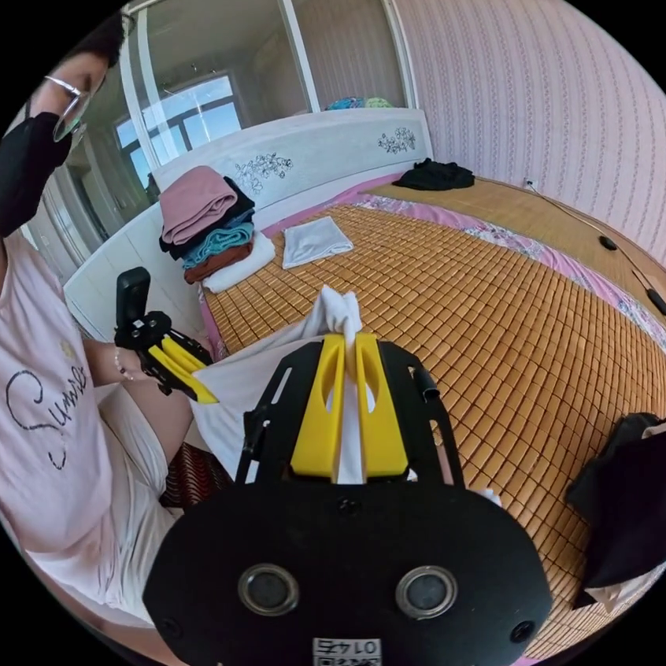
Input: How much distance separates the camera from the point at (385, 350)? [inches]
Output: Looks like 4.0 inches.
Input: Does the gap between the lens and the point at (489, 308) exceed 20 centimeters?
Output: yes
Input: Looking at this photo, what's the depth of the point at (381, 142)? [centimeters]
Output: Around 107.7 centimeters.
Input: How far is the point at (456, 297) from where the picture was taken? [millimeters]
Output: The depth is 449 millimeters.
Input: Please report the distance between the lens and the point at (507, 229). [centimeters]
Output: Looks like 60.8 centimeters.
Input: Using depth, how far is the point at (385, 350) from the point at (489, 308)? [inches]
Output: They're about 17.5 inches apart.
